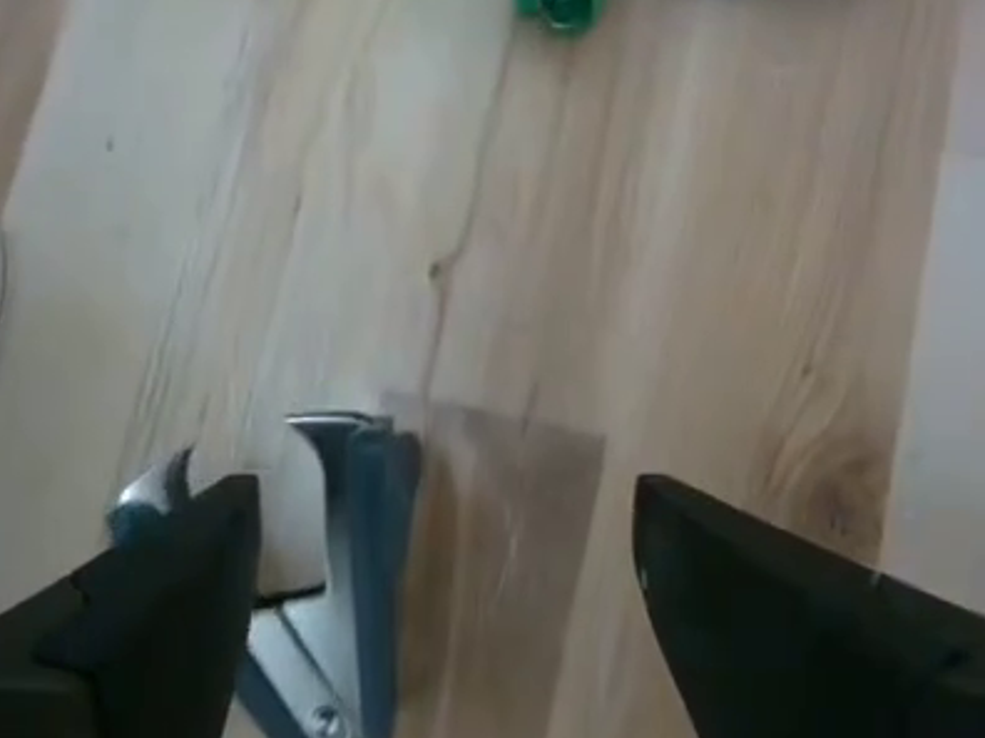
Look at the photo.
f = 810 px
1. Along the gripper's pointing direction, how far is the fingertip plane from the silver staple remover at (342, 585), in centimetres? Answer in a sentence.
Along the gripper's pointing direction, the silver staple remover at (342, 585) lies ahead of the fingertips by 0.8 cm.
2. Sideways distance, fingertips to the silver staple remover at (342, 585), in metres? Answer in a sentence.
The horizontal offset in the image from the tool tip to the silver staple remover at (342, 585) is 0.016 m to the left.
